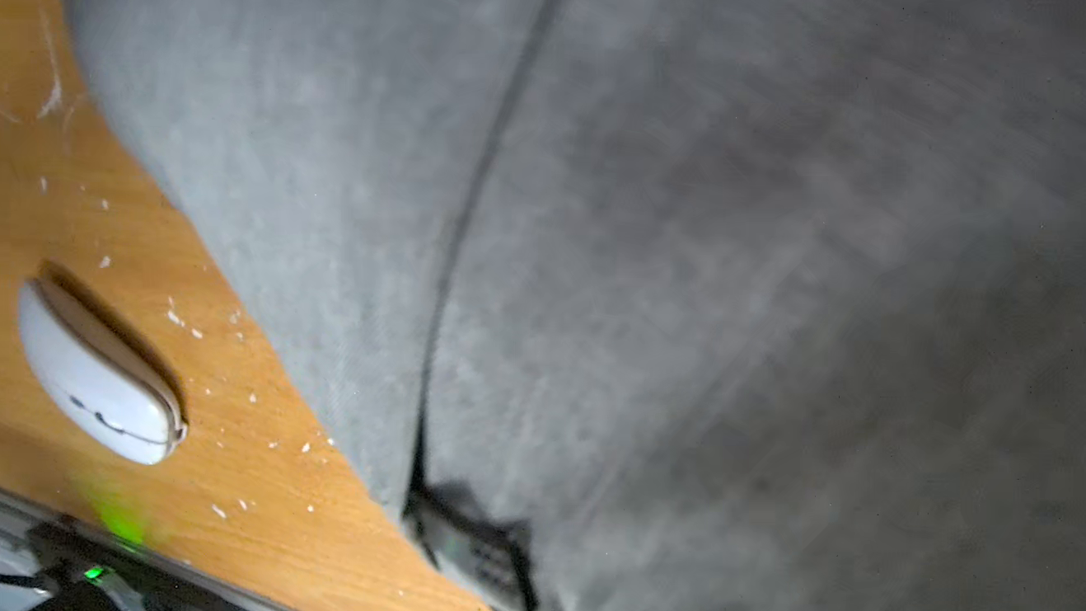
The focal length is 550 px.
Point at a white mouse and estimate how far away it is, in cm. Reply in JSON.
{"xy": [100, 370], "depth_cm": 27.6}
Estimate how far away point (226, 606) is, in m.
0.35
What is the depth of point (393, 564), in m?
0.28
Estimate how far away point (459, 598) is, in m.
0.27
